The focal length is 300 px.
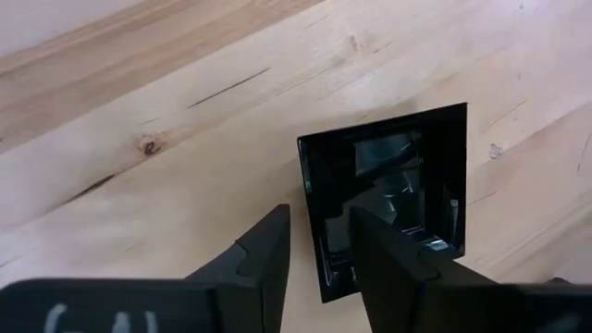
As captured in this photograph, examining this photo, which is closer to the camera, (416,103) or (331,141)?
(331,141)

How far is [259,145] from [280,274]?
0.05 meters

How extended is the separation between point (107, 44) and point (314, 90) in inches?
2.74

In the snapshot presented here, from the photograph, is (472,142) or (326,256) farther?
(472,142)

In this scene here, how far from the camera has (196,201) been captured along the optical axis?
0.368 feet

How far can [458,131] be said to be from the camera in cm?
11.6

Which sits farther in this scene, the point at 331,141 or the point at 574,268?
the point at 574,268

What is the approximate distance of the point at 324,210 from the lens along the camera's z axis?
0.11m

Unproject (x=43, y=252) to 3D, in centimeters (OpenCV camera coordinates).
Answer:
(-8.8, 2.9, 10.2)

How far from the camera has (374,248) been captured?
0.08 meters

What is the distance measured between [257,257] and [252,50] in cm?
7.2

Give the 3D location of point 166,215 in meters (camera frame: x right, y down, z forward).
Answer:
(-0.049, 0.017, 0.110)

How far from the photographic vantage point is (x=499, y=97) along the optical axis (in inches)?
5.44

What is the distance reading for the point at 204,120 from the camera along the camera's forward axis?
10.6 cm

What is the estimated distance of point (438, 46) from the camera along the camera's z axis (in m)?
0.12

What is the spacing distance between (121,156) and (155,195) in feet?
0.06

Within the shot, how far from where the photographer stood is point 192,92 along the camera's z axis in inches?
4.03

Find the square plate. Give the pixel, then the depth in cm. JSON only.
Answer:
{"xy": [388, 186], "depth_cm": 11.9}
